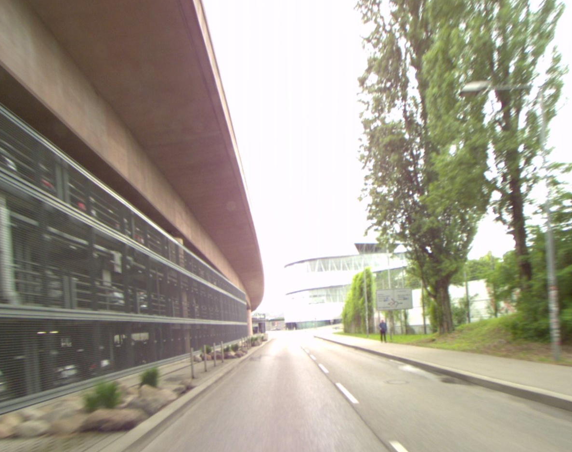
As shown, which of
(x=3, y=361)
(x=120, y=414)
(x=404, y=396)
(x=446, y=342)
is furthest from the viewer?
(x=446, y=342)

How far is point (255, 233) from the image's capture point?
133 feet

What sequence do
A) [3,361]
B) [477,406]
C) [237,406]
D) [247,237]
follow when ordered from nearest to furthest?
[3,361] < [477,406] < [237,406] < [247,237]

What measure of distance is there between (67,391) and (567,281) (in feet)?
51.4

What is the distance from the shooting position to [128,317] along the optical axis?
555 inches

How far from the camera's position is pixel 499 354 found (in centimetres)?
1653

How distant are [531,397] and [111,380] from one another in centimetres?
1067

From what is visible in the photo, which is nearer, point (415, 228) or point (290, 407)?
point (290, 407)

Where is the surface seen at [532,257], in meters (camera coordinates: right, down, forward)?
(9.79, 1.31, 17.74)

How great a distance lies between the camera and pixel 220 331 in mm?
32073

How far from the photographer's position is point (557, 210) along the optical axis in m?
15.6

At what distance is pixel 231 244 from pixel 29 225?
3445cm

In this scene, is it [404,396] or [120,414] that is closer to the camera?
[120,414]

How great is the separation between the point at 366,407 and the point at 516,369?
658 cm

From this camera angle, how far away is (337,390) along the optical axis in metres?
10.8

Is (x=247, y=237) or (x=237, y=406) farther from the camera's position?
(x=247, y=237)

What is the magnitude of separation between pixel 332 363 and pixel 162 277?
829 cm

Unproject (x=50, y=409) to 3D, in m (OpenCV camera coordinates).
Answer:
(-5.10, 3.87, 8.73)

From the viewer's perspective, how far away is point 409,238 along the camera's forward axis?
27.7 meters

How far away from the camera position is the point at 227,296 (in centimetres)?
3753

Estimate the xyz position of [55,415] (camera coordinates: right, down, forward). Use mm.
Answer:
(-4315, 3460, 7536)

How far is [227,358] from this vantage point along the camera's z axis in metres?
20.4

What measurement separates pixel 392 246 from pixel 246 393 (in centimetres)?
2171
